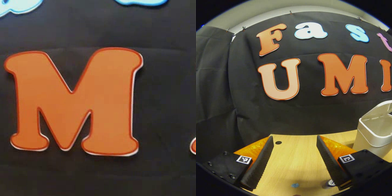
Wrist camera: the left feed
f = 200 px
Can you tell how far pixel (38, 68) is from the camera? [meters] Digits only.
0.473
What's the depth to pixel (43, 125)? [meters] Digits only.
0.466
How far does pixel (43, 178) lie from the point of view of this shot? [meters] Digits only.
0.467
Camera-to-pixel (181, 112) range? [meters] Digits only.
0.458
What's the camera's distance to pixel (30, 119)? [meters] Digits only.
0.466
